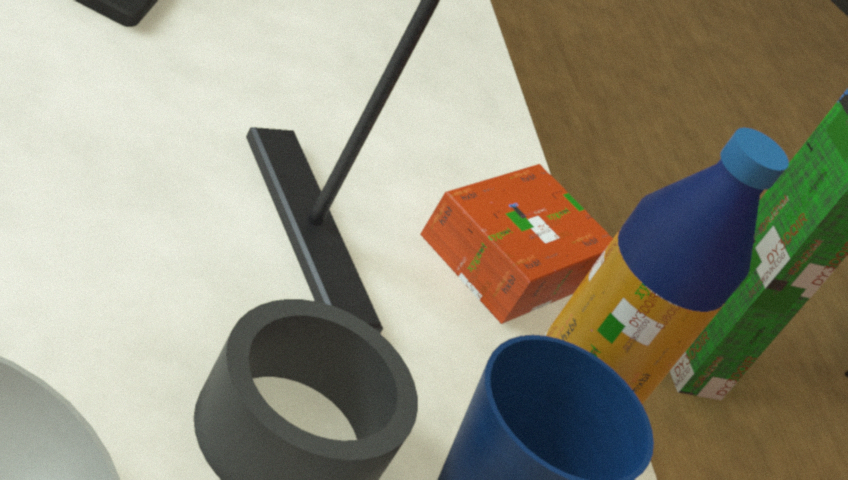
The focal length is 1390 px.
Which of the box at (x=516, y=240) and the bottle at (x=672, y=265) is the camera farther from?
The box is further.

Find the depth of the spot at (x=357, y=456). In inches, please. No need to be exact.
Somewhere near 25 inches.

What distance is the spot at (x=231, y=372) from the camera at, in inches? No need to be exact.
25 inches, roughly.

The spot at (x=520, y=435) from the spot at (x=357, y=456), distance, in inches? No need to be exact.
Roughly 5 inches in a straight line.

Please tell me the depth of the spot at (x=253, y=168) as seen from the camera. In inches, please. No need to be exact.
It's about 33 inches away.

